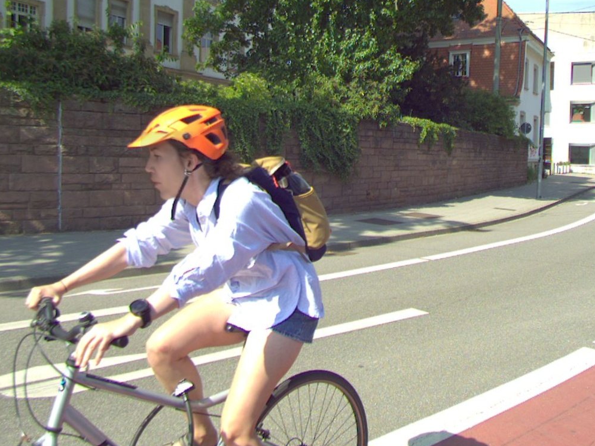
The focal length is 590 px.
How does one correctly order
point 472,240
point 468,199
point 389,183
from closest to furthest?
point 472,240, point 389,183, point 468,199

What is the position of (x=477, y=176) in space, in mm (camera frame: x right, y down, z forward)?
(7051, -1745, 22692)

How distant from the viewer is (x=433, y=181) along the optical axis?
18611 mm

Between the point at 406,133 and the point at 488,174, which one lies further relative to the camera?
the point at 488,174

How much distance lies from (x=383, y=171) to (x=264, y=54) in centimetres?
1069

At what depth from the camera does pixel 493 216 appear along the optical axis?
1553 cm

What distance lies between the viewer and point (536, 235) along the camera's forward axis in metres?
12.4

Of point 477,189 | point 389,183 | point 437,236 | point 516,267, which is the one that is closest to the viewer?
point 516,267

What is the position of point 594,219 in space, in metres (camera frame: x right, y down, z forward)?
(8.04, -0.10, 15.69)

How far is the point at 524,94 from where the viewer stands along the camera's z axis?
30.7 meters

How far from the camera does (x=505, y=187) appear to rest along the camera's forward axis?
2640 cm

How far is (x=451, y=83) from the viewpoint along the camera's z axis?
2415cm

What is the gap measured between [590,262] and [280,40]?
12906 mm

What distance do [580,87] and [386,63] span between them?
37212mm

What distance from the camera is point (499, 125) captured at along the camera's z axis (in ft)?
82.1

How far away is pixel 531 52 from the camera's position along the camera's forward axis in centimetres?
3377

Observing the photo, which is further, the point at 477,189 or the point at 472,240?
the point at 477,189

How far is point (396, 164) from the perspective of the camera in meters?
16.5

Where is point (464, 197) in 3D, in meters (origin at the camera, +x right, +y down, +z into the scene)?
(5.85, -0.85, 20.38)

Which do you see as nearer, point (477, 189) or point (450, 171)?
point (450, 171)

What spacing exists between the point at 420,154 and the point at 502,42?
48.0 feet

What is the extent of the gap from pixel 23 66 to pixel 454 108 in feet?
57.6

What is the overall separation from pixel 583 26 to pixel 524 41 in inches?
906
